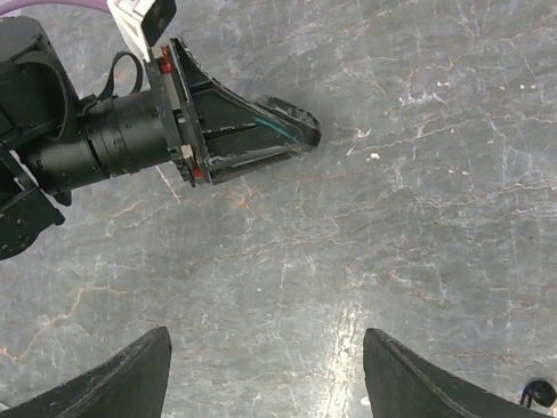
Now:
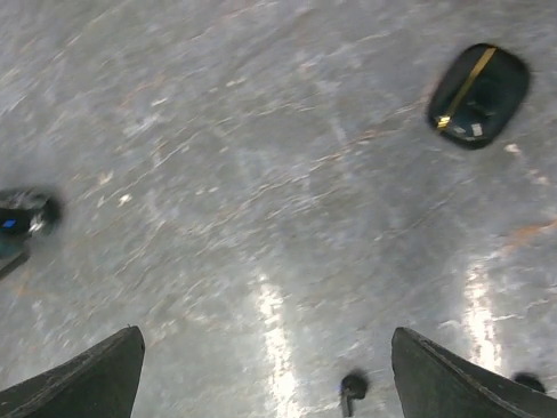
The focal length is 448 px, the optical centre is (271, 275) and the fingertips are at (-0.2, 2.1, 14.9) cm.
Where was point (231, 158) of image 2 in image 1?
[495, 150]
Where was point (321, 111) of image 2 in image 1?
out of view
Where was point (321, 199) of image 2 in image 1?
out of view
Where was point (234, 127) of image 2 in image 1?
[509, 125]
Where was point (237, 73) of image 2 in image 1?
[533, 80]
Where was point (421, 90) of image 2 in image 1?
out of view
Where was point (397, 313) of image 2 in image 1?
out of view
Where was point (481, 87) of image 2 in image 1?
out of view
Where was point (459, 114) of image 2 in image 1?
out of view
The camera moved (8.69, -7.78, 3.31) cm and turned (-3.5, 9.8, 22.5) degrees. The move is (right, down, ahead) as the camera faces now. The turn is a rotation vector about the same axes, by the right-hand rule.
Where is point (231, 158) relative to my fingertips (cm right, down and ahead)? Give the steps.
Same point in image 1: (495, 150)
Lens distortion: small
With the camera's turn undone = (495, 150) rotated by (3.5, -9.8, -22.5) degrees = (346, 69)
Parallax in x = 346 - 231 = 115 px
Pixels from centre = 346 - 271 = 75 px
Depth = (focal length * move right - pixels from centre * move ahead) / parallax = (448 * 8.69 - 75 * 3.31) / 115 = (3893.12 - 248.25) / 115 = 3644.87 / 115 = 31.7 cm
Right of the camera = (x - centre x) * depth / focal length = (231 - 271) * 31.7 / 448 = -2.8 cm
Down from the camera = (y - centre y) * depth / focal length = (158 - 275) * 31.7 / 448 = -8.3 cm
From the fingertips = (right, down, depth) - fingertips = (-2.8, -8.3, 31.7) - (-0.2, 2.1, 14.9) = (-2.6, -10.4, 16.8) cm
Is that point where the fingertips would close? no
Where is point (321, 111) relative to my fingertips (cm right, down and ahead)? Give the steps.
Same point in image 1: out of view, so can't triangulate
Depth ~ 28.9 cm
Right of the camera = (x - centre x) * depth / focal length = (321 - 271) * 28.9 / 448 = 3.2 cm
Down from the camera = (y - centre y) * depth / focal length = (111 - 275) * 28.9 / 448 = -10.6 cm
From the fingertips = (right, down, depth) - fingertips = (3.2, -10.6, 28.9) - (-0.2, 2.1, 14.9) = (3.4, -12.7, 14.0) cm
Is that point where the fingertips would close? no
